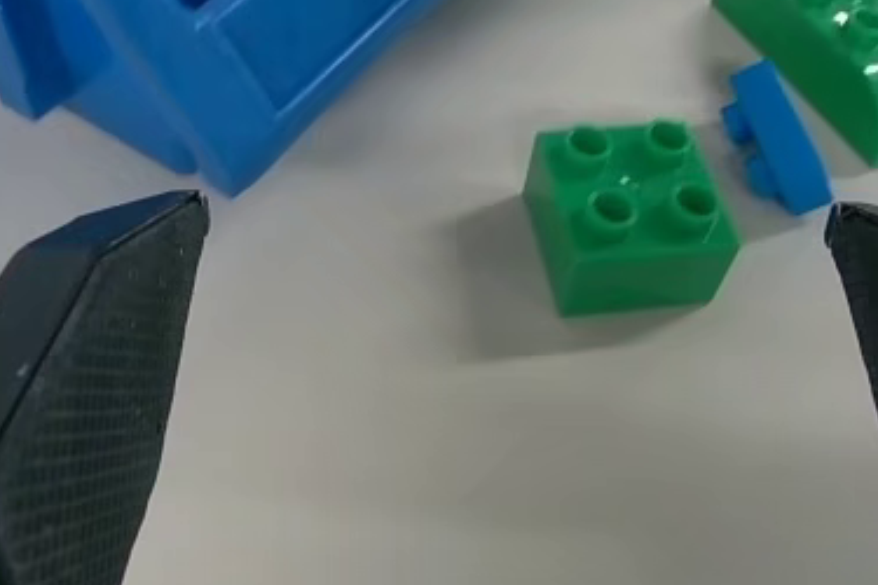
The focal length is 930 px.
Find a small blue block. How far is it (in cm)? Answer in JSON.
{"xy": [787, 169], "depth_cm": 19.6}
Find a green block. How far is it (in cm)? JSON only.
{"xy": [635, 232], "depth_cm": 17.0}
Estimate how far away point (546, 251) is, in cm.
18.7
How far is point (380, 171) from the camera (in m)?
0.204
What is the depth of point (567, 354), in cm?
17.7
